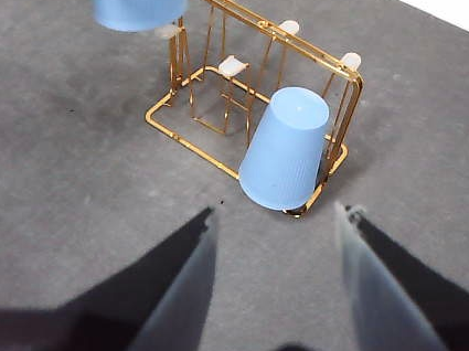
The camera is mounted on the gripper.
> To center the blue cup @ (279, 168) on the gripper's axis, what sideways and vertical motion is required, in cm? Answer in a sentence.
Shift 0.6 centimetres left and 13.5 centimetres down.
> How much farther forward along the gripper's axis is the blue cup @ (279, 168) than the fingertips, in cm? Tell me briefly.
The blue cup @ (279, 168): 30.3 centimetres.
